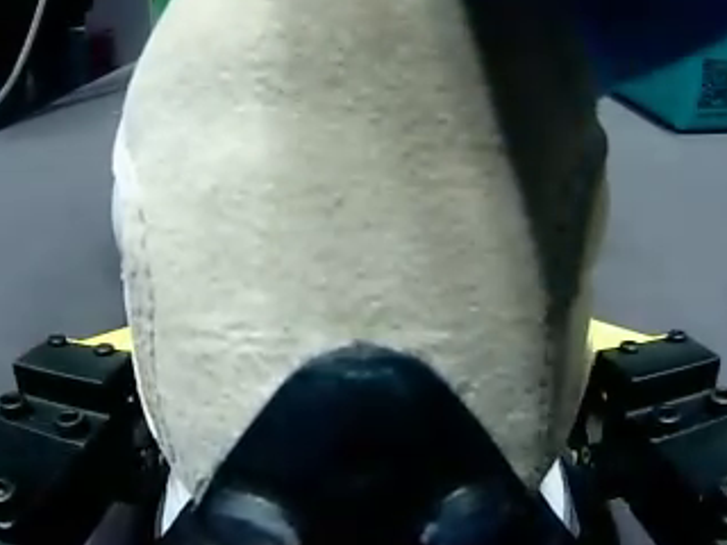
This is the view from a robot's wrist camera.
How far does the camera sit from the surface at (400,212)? That's 5.2 cm.
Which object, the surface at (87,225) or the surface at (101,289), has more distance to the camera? the surface at (87,225)
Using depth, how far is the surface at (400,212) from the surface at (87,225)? 22.0 cm or so.
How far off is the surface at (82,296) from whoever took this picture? It's 17.3 cm away.
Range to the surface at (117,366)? Roughly 7.6 cm from the viewpoint.
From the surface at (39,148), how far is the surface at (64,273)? Close to 20.5 cm.
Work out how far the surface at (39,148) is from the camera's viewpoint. Close to 31.4 cm.
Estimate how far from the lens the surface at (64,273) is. That's 18.4 cm.
